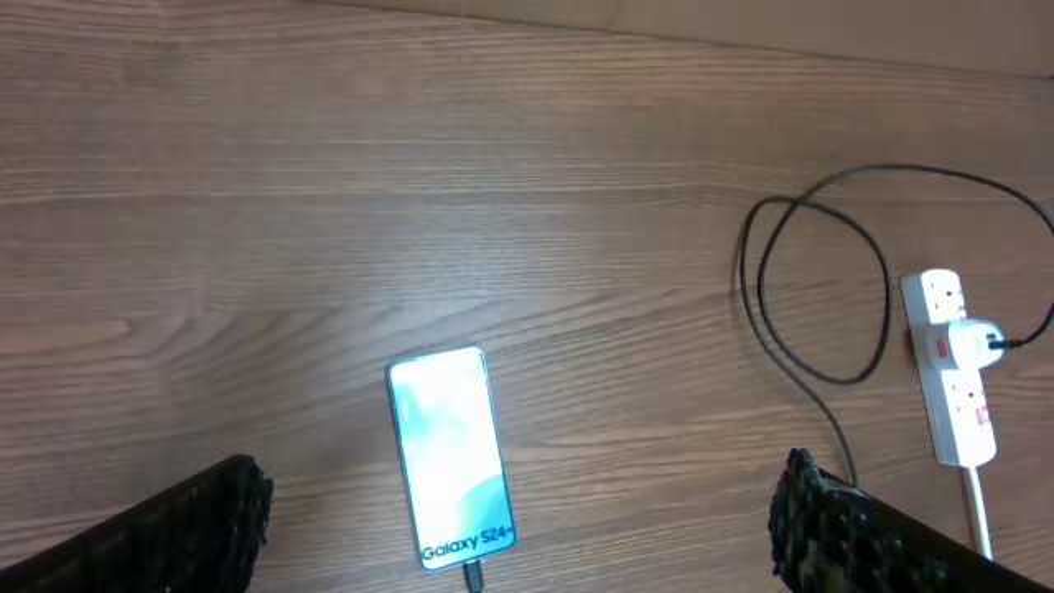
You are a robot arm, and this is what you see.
(1) Planning a pinch grasp on the phone seen at [437, 384]: how wide is it?
Options: 5 inches | 3 inches
Solution: 3 inches
(2) The phone seen at [437, 384] — real length?
Options: 19 inches | 13 inches | 6 inches | 9 inches
Solution: 6 inches
(3) Please tell me the depth of the phone seen at [437, 384] as seen from the camera.
Options: 73 inches | 16 inches | 154 inches | 35 inches
Solution: 16 inches
